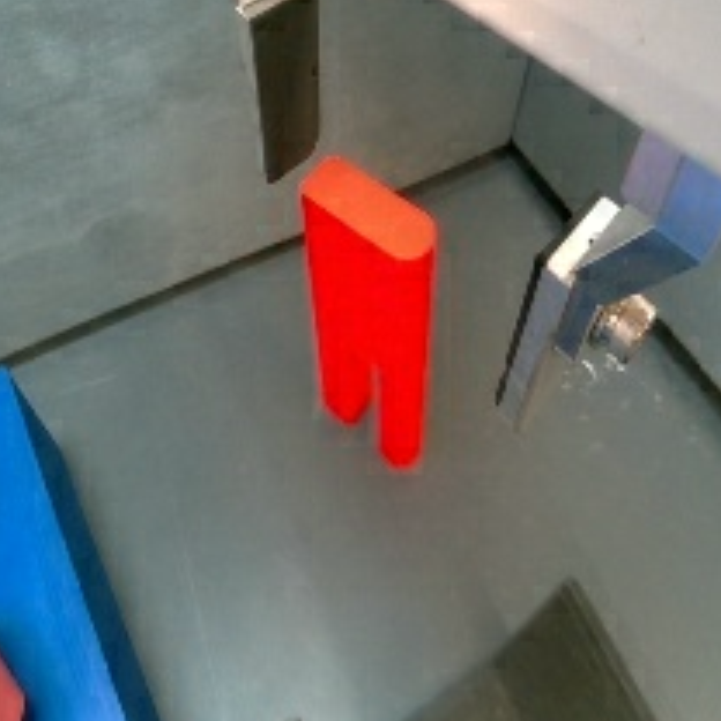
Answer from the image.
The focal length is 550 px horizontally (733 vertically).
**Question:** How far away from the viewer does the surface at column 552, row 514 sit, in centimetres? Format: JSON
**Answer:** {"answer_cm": 24}

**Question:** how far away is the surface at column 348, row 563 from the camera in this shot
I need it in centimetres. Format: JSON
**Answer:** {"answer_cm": 23}

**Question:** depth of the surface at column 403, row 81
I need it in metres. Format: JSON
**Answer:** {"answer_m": 0.33}

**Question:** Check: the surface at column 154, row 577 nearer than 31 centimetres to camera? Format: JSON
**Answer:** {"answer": true}

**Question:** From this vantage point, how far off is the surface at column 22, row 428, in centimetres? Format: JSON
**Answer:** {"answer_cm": 21}

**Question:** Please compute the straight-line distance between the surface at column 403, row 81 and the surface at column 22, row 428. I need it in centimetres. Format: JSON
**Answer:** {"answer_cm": 25}

